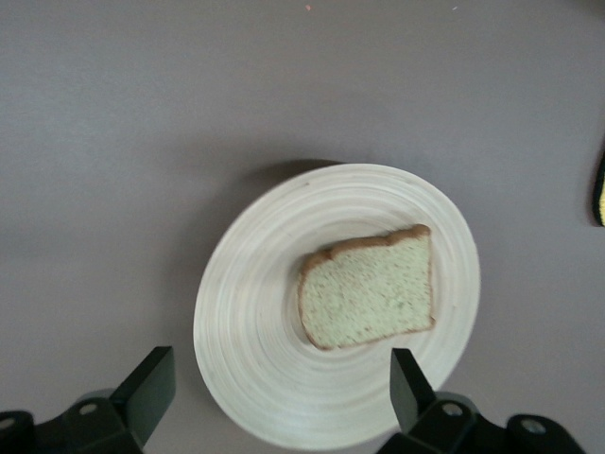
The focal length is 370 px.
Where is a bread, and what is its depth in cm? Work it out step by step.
Location: (368, 288)
Endpoints: (298, 304), (431, 275)
Size in the image = sqrt((431 - 298)**2 + (304 - 275)**2) = 136 px
Physical size ~ 14.1 cm
Depth = focal length * physical size / size in the image = 370 * 14.1 / 136 = 38.4 cm
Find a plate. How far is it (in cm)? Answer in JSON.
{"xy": [255, 340], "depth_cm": 36.2}
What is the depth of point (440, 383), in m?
0.427
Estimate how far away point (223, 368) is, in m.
0.343
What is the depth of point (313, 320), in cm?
36.4
